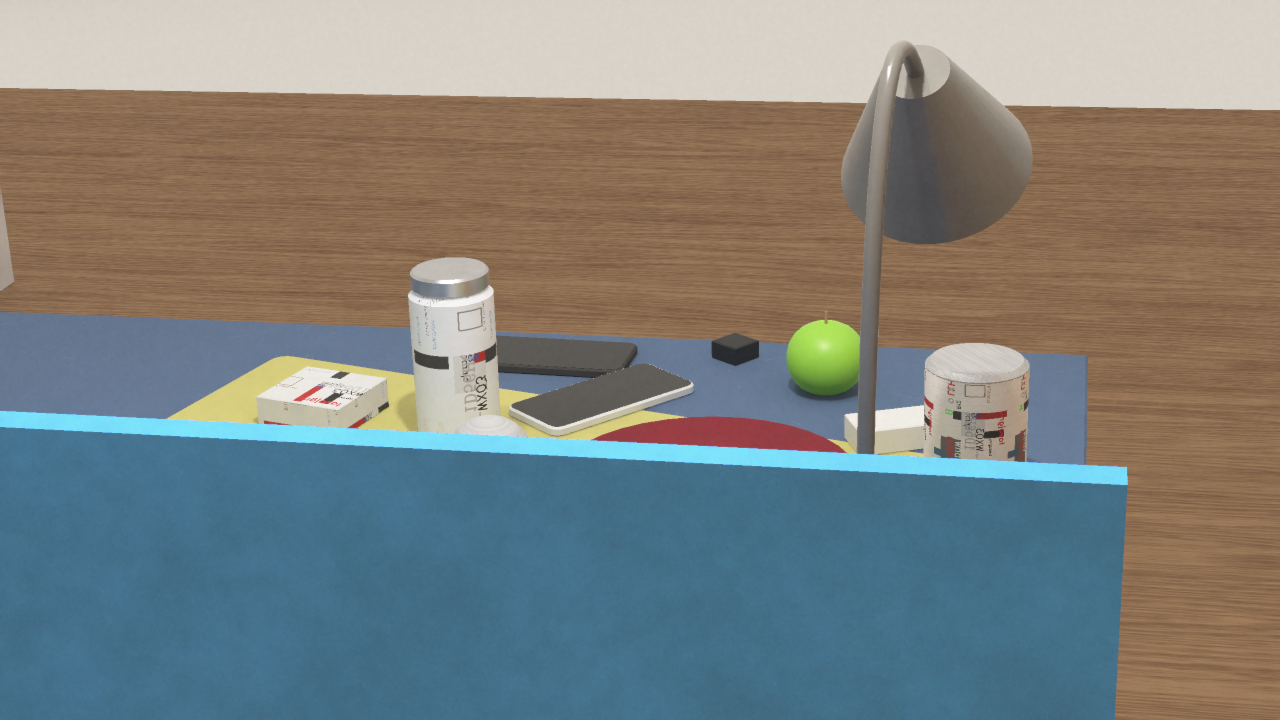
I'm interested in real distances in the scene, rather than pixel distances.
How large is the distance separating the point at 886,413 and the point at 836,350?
87 mm

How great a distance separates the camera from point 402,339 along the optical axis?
191.4 centimetres

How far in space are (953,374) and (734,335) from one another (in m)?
0.39

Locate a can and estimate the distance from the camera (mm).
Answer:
(976, 403), 1487 mm

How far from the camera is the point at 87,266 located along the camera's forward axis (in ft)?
15.87

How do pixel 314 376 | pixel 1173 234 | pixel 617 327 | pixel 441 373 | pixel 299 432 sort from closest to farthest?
pixel 299 432
pixel 441 373
pixel 314 376
pixel 617 327
pixel 1173 234

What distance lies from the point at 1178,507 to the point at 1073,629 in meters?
2.57

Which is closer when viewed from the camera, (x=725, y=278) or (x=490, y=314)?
(x=490, y=314)

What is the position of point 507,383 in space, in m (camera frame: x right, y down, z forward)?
(-0.113, 0.020, 1.803)

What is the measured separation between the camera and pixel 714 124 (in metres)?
5.87

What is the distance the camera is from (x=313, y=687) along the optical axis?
106.5 centimetres

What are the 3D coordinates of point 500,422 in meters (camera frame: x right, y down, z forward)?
(-0.102, 0.046, 1.549)

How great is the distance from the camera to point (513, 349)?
185.7cm

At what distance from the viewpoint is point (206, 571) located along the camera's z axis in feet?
3.46

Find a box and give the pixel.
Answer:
(323, 399)

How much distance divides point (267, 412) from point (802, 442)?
1.436 ft

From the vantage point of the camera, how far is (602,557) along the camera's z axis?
1.01m

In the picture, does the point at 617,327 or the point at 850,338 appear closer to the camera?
the point at 850,338

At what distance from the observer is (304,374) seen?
1.76 m
